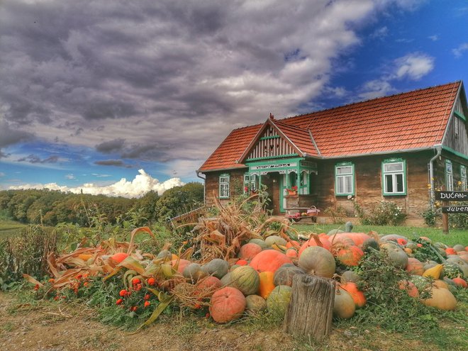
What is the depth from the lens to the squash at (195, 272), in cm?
419.5
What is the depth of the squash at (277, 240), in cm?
561.7
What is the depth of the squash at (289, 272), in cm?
407.4
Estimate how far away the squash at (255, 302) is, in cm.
391.0
